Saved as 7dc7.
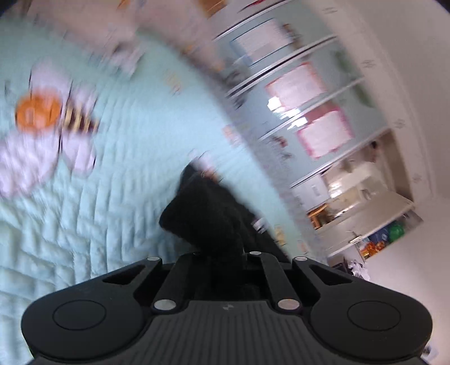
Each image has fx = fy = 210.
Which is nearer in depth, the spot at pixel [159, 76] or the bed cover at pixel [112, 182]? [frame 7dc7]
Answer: bed cover at pixel [112, 182]
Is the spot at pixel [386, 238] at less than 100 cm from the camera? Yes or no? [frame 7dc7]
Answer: no
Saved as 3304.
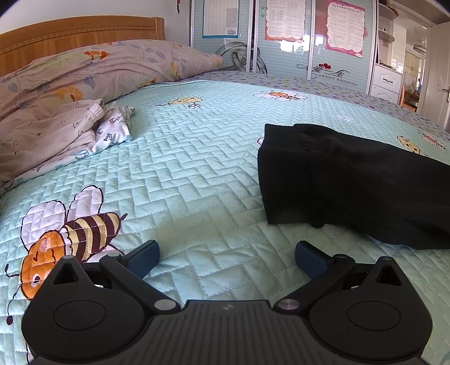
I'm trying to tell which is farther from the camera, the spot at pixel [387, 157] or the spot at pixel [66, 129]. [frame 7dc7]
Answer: spot at pixel [387, 157]
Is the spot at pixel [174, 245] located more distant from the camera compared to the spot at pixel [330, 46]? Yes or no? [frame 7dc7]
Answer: no
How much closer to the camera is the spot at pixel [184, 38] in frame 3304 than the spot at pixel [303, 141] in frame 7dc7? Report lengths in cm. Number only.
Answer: 50.2
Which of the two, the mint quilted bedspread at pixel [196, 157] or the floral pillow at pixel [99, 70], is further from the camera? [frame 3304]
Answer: floral pillow
